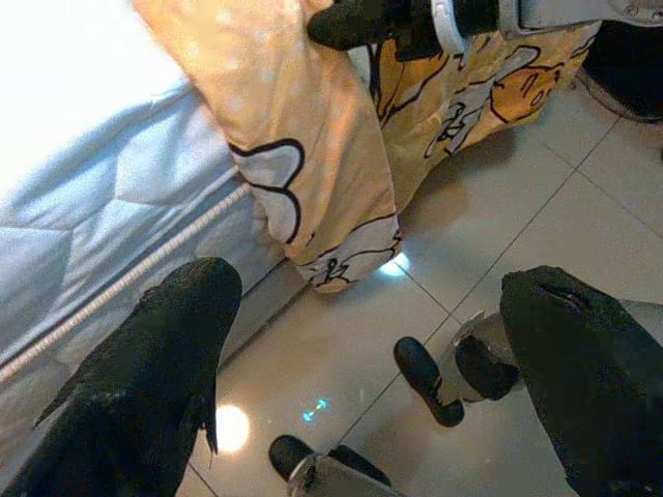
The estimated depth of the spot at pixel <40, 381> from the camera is thirty-six centimetres.
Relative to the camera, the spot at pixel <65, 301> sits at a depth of thirty-two centimetres.
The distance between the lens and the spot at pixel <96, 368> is six centimetres.
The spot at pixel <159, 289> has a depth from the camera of eight centimetres.
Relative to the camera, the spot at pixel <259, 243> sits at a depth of forty-nine centimetres.
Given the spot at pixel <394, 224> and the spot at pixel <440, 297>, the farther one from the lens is the spot at pixel <440, 297>.
